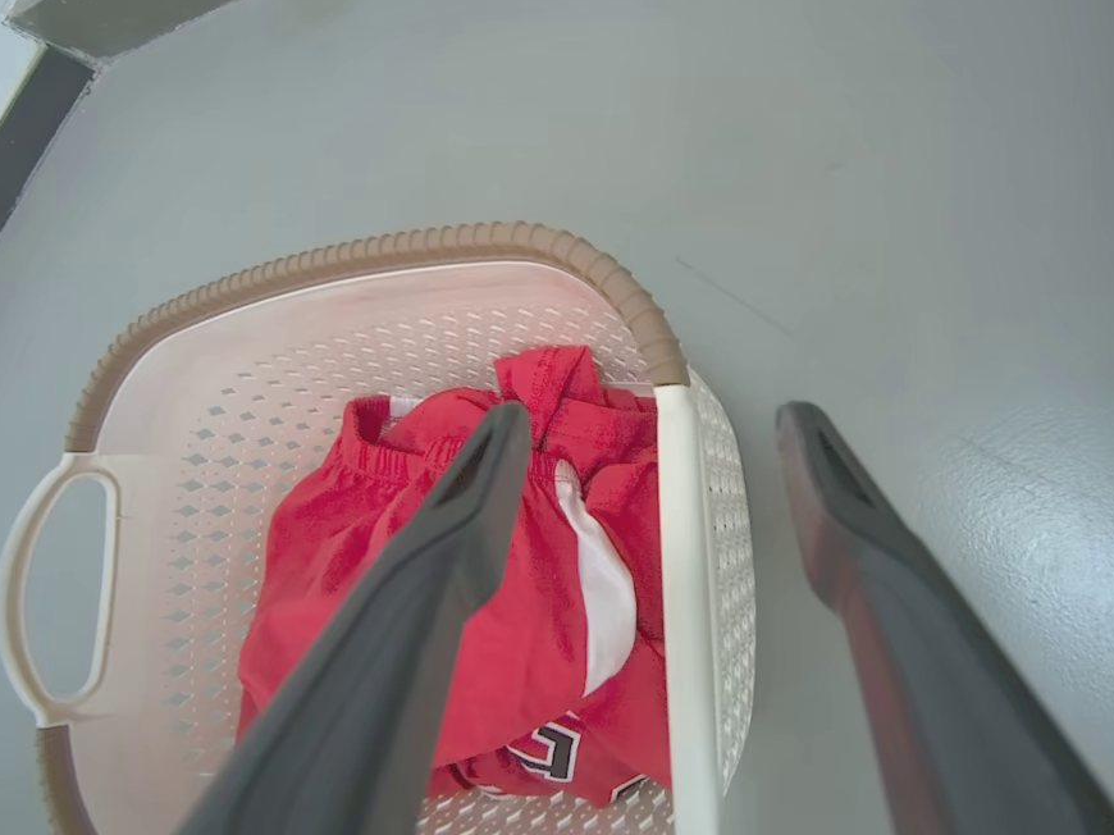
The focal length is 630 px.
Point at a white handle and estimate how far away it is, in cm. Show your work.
Pixel: (51, 708)
Edge pixels: (41, 726), (66, 455)
Size in pixels = sqrt((66 - 41)^2 + (726 - 455)^2) = 272 px
Real size: about 10.7 cm
Distance from the camera = focal length * real size / size in pixels = 630 * 10.7 / 272 = 24.8 cm
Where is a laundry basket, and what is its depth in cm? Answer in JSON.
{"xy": [388, 314], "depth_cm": 24.8}
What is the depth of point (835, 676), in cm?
25.4
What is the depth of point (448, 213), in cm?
38.3
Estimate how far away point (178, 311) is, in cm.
24.0
